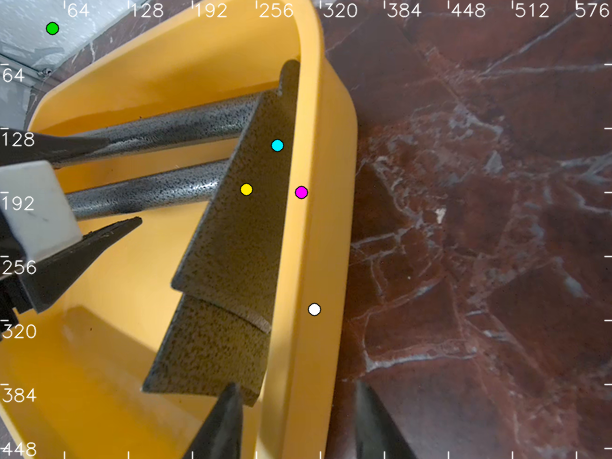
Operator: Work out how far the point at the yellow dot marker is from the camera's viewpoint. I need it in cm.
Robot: 11.8
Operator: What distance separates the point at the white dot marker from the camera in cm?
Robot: 11.2
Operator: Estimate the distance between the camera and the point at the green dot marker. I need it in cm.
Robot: 48.6
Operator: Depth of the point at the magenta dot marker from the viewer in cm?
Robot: 10.2
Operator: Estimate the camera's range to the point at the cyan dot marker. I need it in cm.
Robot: 13.0
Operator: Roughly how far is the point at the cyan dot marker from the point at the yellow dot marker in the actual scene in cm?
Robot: 2.4
